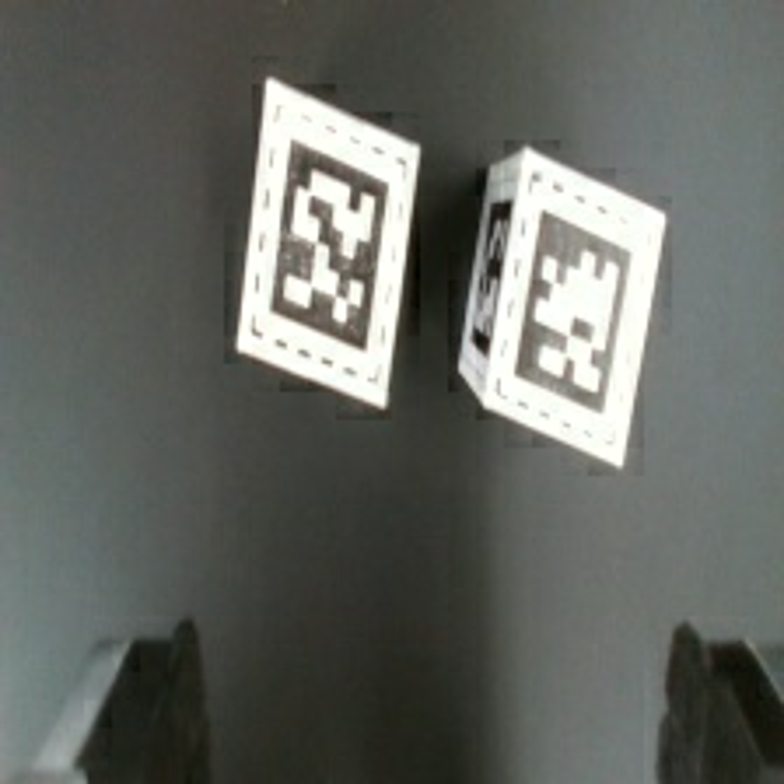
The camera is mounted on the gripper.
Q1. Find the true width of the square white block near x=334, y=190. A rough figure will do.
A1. Roughly 3 centimeters

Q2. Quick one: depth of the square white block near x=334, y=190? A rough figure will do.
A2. Roughly 11 centimeters

